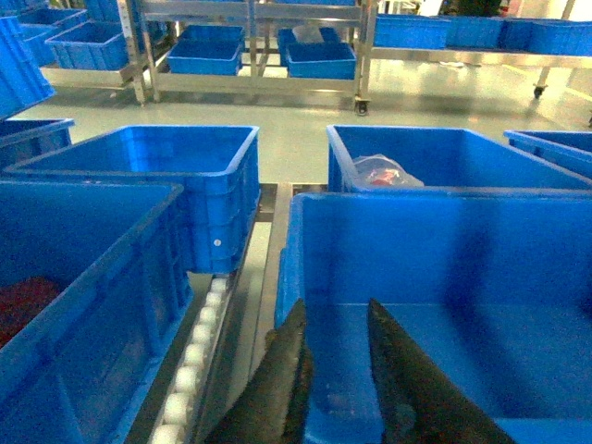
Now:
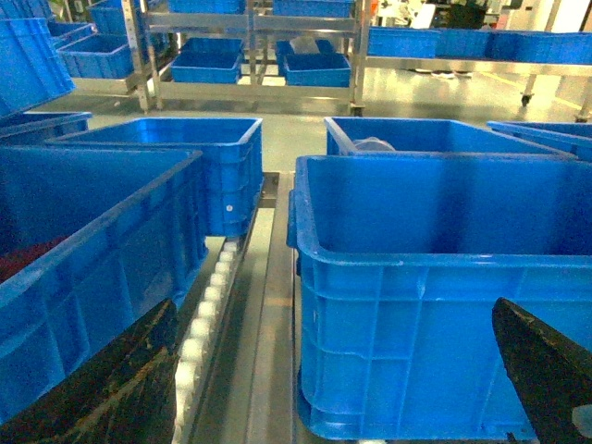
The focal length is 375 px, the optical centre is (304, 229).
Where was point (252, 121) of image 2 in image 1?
[248, 131]
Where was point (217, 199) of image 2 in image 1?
[204, 233]
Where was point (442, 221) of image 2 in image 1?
[457, 265]
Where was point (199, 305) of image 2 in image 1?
[177, 374]
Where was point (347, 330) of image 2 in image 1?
out of view
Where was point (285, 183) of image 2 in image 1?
[283, 197]
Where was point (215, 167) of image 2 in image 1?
[200, 199]
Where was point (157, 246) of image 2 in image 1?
[122, 320]
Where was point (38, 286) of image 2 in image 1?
out of view
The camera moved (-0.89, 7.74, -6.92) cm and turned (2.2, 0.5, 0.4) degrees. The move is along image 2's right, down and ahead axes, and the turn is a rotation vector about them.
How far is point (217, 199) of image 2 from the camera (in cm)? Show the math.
In image 1: (204, 233)
Lens distortion: small
Corrected for the turn = (204, 233) rotated by (-2.2, -0.5, -0.4) degrees = (200, 248)
Parallax in y = 248 - 199 = 49 px
Pixels from centre = 248 - 229 = 19 px
Depth = (focal length * move down - pixels from centre * move ahead) / parallax = (375 * 7.74 - 19 * (-6.92)) / 49 = (2902.5 - (-131.48)) / 49 = 3033.98 / 49 = 61.9 cm
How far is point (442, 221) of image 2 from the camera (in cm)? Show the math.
In image 1: (457, 265)
Lens distortion: small
Corrected for the turn = (457, 265) rotated by (-2.2, -0.5, -0.4) degrees = (454, 278)
Parallax in y = 278 - 221 = 57 px
Pixels from centre = 278 - 229 = 49 px
Depth = (focal length * move down - pixels from centre * move ahead) / parallax = (375 * 7.74 - 49 * (-6.92)) / 57 = (2902.5 - (-339.08)) / 57 = 3241.58 / 57 = 56.9 cm
